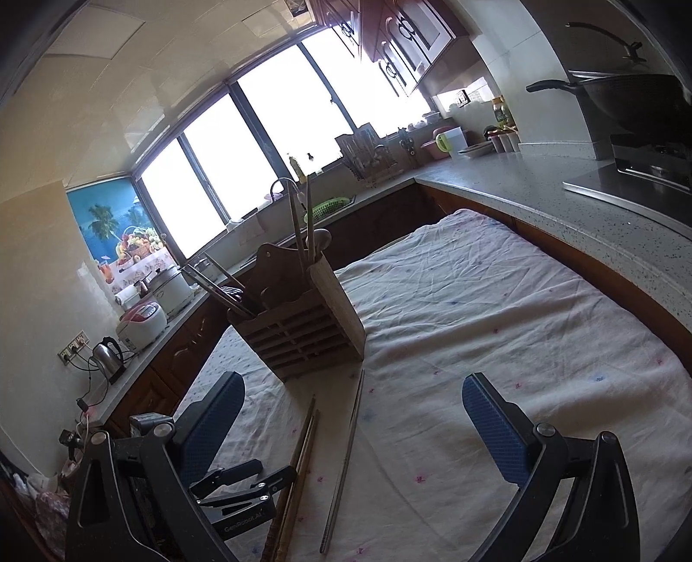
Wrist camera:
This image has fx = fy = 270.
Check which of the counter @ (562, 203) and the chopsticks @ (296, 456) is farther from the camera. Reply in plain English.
Looks like the counter.
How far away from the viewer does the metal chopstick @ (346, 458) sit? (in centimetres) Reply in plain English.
22.0 centimeters, roughly.
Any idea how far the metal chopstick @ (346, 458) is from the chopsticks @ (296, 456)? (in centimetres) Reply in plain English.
roughly 6.3 centimeters
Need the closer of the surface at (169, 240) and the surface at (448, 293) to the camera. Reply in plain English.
Pretty sure it's the surface at (448, 293).
